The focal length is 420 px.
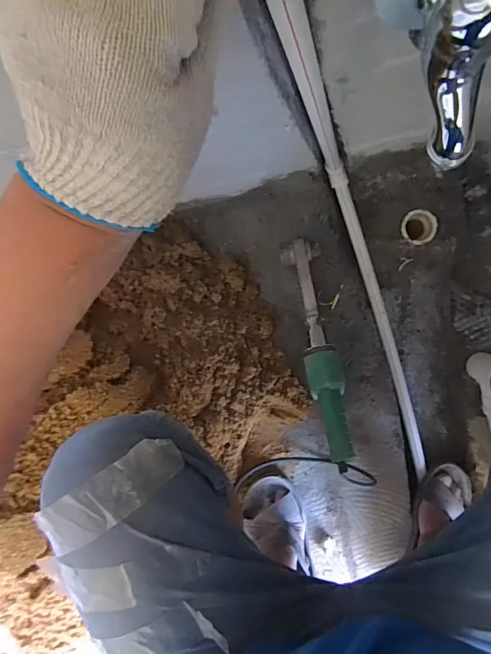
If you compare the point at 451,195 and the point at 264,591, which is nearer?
the point at 264,591

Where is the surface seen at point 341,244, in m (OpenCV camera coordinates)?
(0.163, -0.129, 0.683)

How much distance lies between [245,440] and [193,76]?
1.978ft

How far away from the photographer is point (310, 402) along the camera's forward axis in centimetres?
71.2

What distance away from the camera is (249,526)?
711 mm

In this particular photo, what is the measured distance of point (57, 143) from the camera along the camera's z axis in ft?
0.640

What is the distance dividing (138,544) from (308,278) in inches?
16.03

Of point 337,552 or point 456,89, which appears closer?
point 456,89

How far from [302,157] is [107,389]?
16.29 inches

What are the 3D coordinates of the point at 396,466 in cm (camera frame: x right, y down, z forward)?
(26.2, 24.1, 67.6)

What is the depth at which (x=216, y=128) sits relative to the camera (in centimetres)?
60.0

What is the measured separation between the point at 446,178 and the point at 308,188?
22.1cm

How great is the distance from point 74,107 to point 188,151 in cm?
4.8

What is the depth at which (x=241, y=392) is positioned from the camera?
0.689 metres

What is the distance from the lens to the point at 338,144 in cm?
53.7

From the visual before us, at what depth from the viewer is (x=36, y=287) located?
0.211 metres

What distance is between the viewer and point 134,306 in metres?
0.659

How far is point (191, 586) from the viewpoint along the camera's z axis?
36.5cm

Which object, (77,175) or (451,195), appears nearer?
(77,175)

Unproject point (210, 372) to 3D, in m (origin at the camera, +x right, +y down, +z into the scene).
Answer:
(-0.047, 0.075, 0.672)

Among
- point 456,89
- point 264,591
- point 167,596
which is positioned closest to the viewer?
point 456,89

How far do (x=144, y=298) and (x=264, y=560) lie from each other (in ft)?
1.352

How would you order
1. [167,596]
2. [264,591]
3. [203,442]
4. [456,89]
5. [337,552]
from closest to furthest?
1. [456,89]
2. [167,596]
3. [264,591]
4. [203,442]
5. [337,552]
